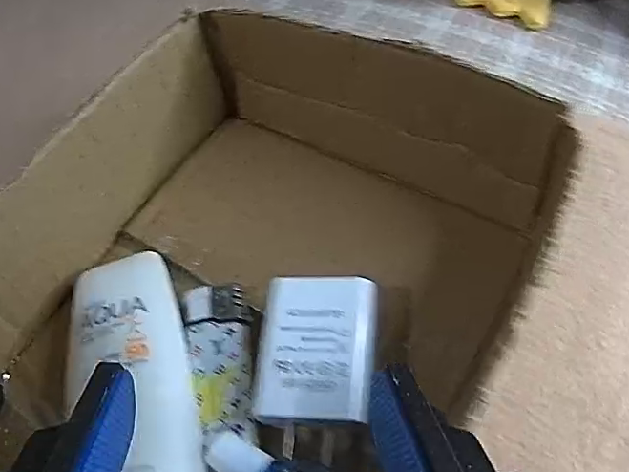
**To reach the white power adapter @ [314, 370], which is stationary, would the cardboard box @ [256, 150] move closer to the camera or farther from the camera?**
Closer.

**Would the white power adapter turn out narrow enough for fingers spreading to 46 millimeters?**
Yes.

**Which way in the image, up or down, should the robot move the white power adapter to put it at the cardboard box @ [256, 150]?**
Up.

